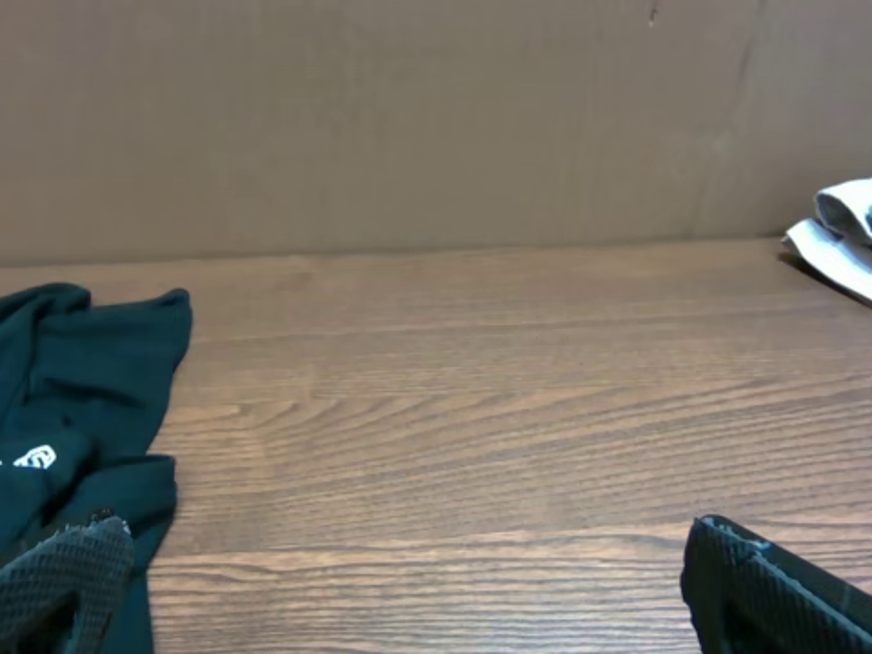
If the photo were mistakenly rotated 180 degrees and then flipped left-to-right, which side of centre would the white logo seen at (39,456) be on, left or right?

left

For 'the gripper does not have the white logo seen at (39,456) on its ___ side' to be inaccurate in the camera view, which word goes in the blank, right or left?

left

